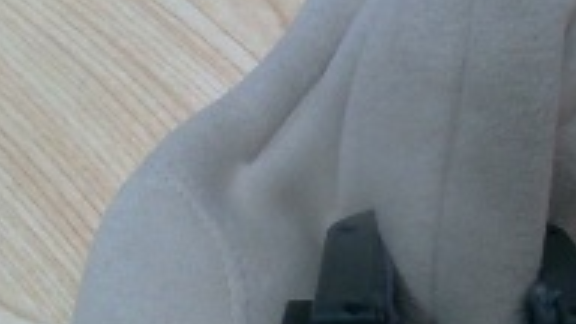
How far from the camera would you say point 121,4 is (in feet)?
0.612

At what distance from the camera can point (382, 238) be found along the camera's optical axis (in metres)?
0.093

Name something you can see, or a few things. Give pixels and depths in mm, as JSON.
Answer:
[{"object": "glove", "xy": [463, 181], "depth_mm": 84}]

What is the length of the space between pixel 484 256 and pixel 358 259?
1.7 cm

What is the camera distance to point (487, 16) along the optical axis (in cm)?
8.5

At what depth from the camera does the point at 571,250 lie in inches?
3.36

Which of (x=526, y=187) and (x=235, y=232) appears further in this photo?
(x=235, y=232)

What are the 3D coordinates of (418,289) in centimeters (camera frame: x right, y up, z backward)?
(1.8, -1.7, -8.6)

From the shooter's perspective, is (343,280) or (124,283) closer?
(343,280)

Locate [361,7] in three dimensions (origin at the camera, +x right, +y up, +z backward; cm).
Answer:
(1.9, 3.8, -16.5)

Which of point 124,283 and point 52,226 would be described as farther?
point 52,226

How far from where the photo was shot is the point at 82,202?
151 millimetres

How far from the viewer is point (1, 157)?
0.163m

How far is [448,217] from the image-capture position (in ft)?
0.276

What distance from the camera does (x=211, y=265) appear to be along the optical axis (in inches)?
4.67

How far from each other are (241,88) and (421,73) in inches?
2.74

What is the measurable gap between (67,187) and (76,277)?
2.6 centimetres

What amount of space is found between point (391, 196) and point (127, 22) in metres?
0.113
